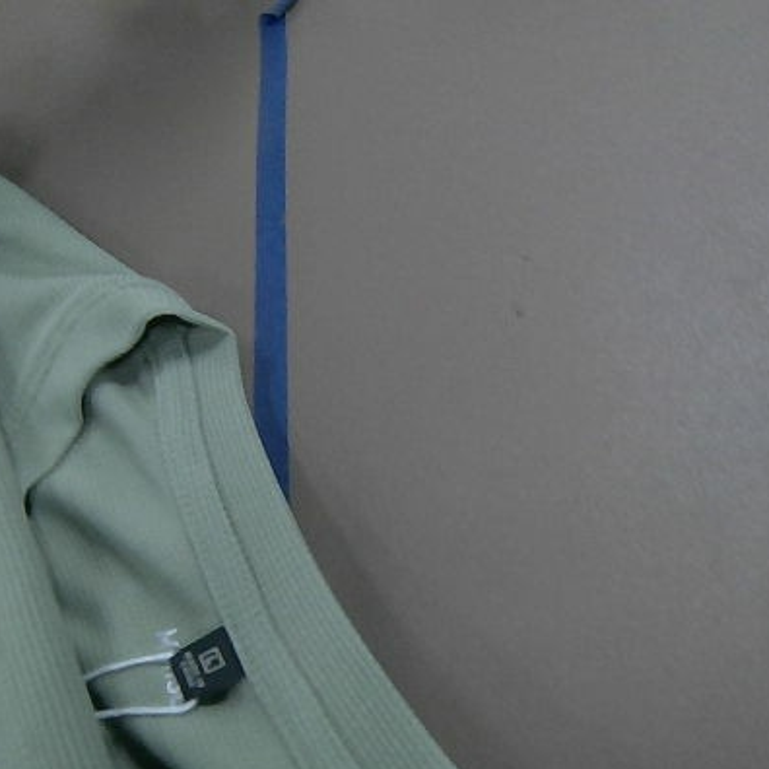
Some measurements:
### open gripper how much for the small black neck label in cm? Use a full sentence.
A gripper closing on the small black neck label needs an opening of about 1.5 centimeters.

